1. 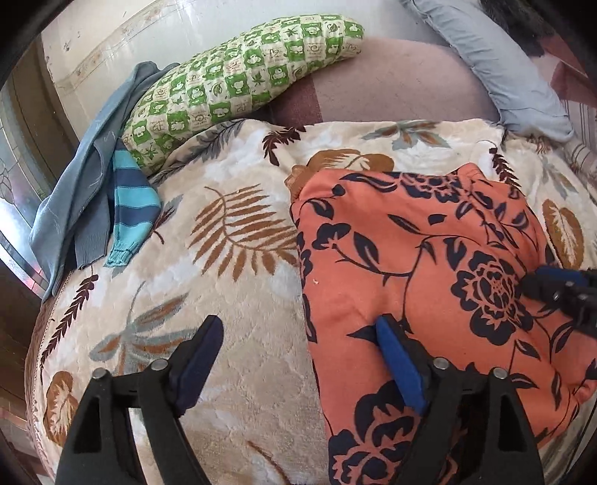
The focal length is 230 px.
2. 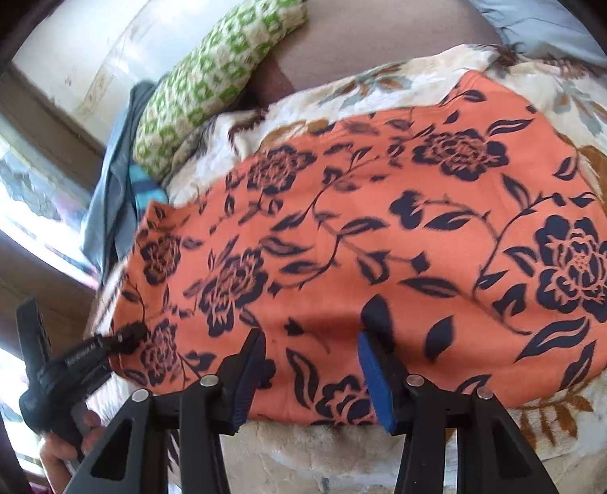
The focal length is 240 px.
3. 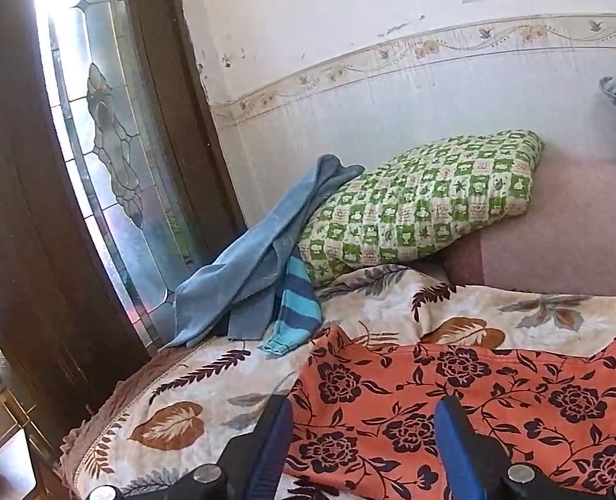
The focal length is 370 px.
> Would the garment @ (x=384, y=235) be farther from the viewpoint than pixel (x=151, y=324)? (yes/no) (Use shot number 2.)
No
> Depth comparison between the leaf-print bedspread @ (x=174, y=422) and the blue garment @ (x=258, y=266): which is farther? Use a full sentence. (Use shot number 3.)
Between the leaf-print bedspread @ (x=174, y=422) and the blue garment @ (x=258, y=266), the object deeper in the scene is the blue garment.
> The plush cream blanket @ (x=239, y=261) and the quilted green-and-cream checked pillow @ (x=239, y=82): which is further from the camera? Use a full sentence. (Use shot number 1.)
As for the plush cream blanket @ (x=239, y=261) and the quilted green-and-cream checked pillow @ (x=239, y=82), the farther away is the quilted green-and-cream checked pillow.
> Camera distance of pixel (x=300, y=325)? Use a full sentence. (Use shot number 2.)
Pixel (x=300, y=325) has a depth from the camera of 13.4cm.
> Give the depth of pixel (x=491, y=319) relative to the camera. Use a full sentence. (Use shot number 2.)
Pixel (x=491, y=319) has a depth from the camera of 9.0cm.
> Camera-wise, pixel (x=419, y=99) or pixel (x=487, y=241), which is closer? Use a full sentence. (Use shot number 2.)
Between pixel (x=419, y=99) and pixel (x=487, y=241), the one more in the foreground is pixel (x=487, y=241).
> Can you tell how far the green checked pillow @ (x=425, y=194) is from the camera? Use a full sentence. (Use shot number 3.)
Along the camera's viewing axis, the green checked pillow @ (x=425, y=194) is 69.8cm out.
